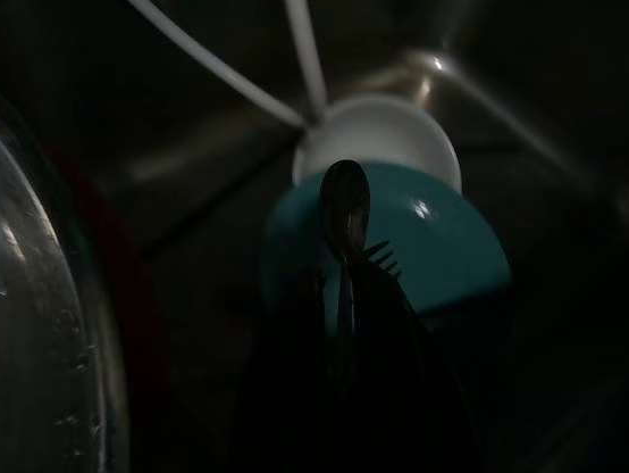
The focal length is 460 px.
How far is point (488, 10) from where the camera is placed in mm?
496

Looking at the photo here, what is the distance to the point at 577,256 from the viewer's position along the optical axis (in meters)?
0.44

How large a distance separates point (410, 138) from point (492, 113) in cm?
15.2

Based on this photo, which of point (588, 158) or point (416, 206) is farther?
point (588, 158)

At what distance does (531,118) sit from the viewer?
51.8cm

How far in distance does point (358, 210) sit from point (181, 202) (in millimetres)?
322

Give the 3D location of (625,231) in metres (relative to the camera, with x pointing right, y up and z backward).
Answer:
(0.296, 0.005, -0.447)

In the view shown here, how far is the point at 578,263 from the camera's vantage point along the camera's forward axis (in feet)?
1.44

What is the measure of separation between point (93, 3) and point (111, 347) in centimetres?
29.0

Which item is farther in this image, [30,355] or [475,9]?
[475,9]

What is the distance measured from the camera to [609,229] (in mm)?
455

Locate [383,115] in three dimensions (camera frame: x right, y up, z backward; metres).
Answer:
(0.064, 0.113, -0.433)

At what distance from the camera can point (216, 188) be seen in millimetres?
441

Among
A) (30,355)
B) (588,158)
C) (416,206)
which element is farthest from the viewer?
(588,158)

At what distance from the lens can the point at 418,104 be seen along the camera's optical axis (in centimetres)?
53.1

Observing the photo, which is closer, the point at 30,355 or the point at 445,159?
the point at 30,355

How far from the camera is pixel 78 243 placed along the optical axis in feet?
0.28

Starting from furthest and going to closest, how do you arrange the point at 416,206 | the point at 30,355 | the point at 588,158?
the point at 588,158, the point at 416,206, the point at 30,355

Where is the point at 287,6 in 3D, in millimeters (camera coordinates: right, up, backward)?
(-15, 131, -259)

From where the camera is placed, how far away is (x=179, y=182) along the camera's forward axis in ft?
1.40

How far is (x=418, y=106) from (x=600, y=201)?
212 mm

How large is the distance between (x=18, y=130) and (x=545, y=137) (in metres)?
0.53

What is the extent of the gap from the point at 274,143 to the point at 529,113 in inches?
11.41
